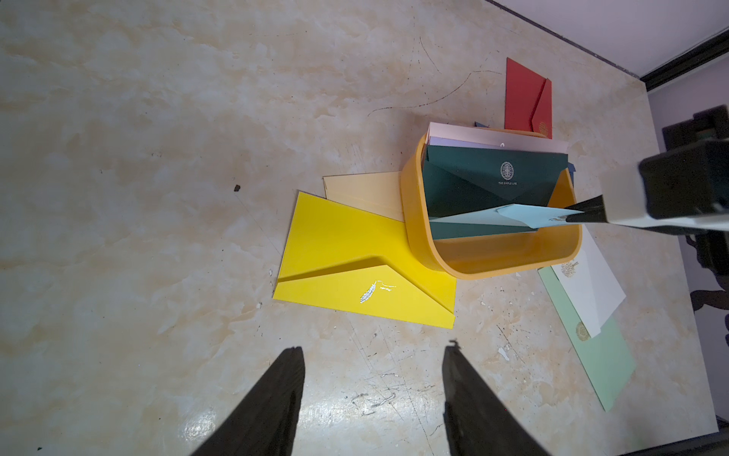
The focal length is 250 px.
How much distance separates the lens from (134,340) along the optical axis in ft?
0.722

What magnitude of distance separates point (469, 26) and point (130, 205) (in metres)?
0.540

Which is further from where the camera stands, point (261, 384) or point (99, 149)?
point (99, 149)

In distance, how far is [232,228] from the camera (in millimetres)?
262

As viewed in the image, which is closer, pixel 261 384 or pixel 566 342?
pixel 261 384

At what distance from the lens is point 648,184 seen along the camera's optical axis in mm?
137

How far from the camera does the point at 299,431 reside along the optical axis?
0.248 m

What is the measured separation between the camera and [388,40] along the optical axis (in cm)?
37.6

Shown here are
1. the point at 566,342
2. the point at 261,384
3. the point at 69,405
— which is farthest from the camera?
the point at 566,342

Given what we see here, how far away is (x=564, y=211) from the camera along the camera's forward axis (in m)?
0.241

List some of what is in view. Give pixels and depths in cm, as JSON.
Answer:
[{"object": "red envelope", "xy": [524, 94], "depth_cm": 46.1}, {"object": "bright yellow paper envelope", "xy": [355, 253], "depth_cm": 30.1}, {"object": "cream envelope", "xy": [363, 193], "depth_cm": 31.9}, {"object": "marbled tabletop", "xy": [158, 158], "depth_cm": 25.1}]

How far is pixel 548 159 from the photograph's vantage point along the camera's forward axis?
1.090ft

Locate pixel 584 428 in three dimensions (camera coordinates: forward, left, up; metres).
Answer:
(0.367, -0.314, -0.284)

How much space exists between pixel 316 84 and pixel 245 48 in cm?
8.8

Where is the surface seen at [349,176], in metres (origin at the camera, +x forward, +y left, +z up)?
(0.316, 0.022, 0.049)

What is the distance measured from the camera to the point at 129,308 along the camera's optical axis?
0.222 m

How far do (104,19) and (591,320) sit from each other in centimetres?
73.3

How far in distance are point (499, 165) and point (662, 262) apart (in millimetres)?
505
